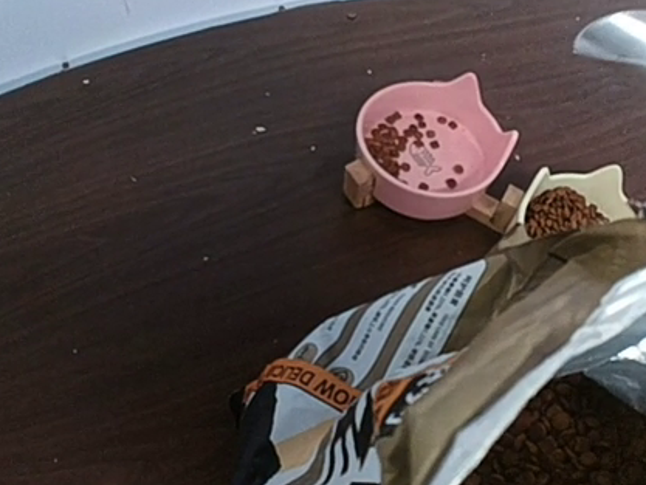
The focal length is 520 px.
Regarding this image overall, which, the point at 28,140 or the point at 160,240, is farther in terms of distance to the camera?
the point at 28,140

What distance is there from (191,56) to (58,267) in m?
0.27

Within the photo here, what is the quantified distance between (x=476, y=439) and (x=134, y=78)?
0.55 m

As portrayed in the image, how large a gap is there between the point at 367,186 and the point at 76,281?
0.837 feet

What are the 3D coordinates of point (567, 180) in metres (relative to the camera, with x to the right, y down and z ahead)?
(0.210, -0.054, 0.413)

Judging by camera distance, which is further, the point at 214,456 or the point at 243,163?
the point at 243,163

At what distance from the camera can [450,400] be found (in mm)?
62

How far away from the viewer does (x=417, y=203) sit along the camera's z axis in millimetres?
408

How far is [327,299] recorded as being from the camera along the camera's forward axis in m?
0.41

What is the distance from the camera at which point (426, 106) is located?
1.531 feet

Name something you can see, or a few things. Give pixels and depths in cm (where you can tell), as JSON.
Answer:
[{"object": "open printed bag", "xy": [575, 459]}, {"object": "cream bowl", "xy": [563, 205], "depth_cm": 40.3}]

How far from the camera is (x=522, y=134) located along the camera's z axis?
503 mm

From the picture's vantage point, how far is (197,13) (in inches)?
22.60

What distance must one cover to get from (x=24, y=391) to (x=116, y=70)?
34.8 cm

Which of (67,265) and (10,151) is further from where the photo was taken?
(10,151)

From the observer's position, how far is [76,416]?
13.81 inches

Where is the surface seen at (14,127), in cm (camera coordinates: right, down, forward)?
(-33.2, -12.1, 48.7)

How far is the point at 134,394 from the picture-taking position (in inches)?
14.26
